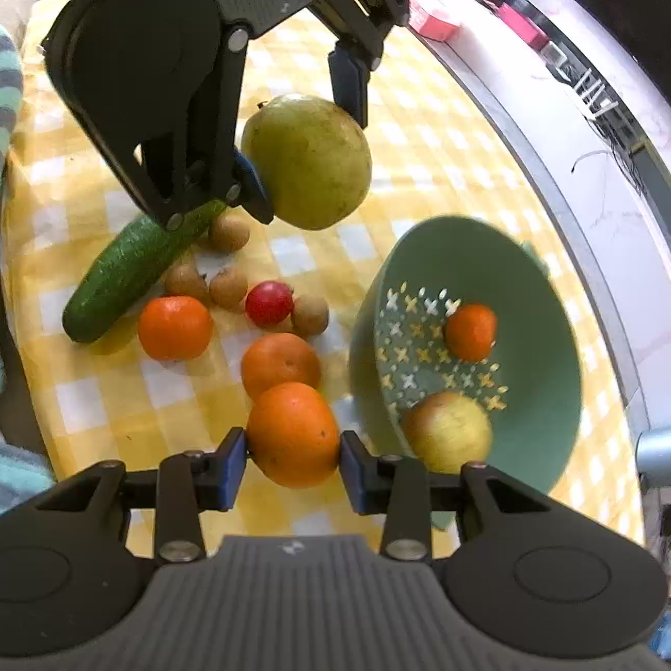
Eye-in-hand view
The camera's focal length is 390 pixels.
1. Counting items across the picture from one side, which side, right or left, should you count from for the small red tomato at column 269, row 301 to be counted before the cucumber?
right
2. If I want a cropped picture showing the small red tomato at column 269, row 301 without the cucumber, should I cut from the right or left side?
left
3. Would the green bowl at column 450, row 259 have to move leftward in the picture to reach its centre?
yes
